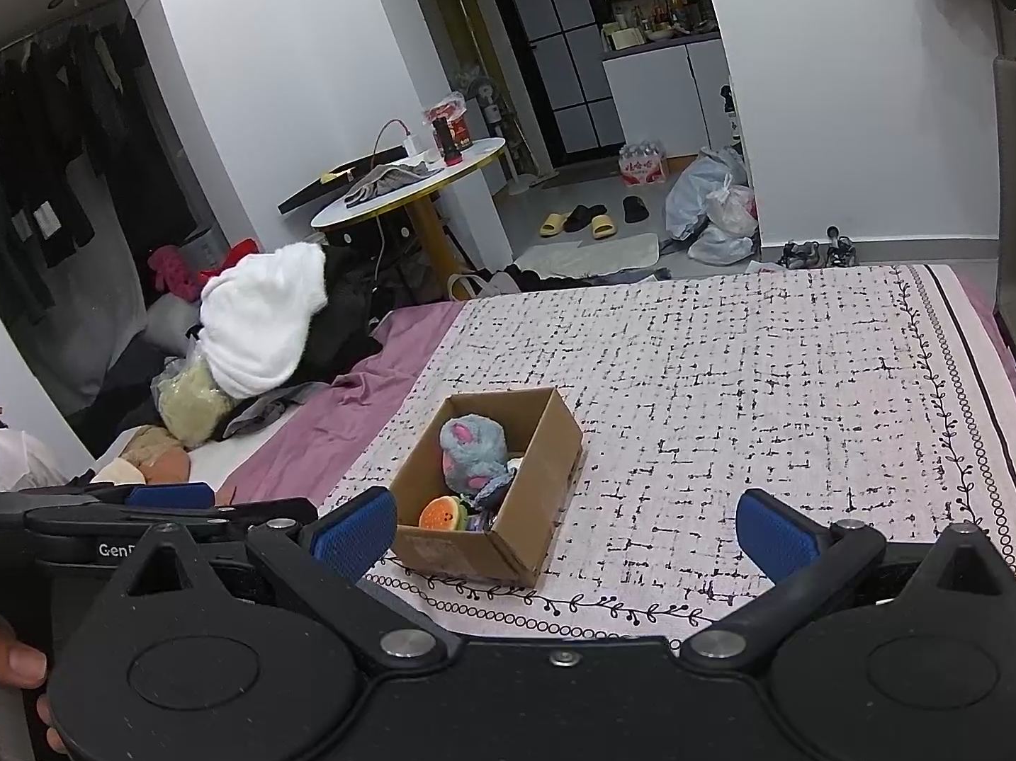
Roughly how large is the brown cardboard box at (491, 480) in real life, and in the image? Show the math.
Actual size: about 18.6 cm
Endpoints: (400, 468), (566, 491)
Size in pixels = sqrt((566 - 400)^2 + (491 - 468)^2) = 168 px
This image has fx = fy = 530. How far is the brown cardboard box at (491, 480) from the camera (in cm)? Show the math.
Distance from the camera = focal length * actual size / size in pixels = 530 * 18.6 / 168 = 58.7 cm
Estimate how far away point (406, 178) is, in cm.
117.6
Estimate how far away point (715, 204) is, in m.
1.788
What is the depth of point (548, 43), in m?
3.102
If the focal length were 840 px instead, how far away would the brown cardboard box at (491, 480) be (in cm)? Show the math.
Distance from the camera = focal length * actual size / size in pixels = 840 * 18.6 / 168 = 93.0 cm
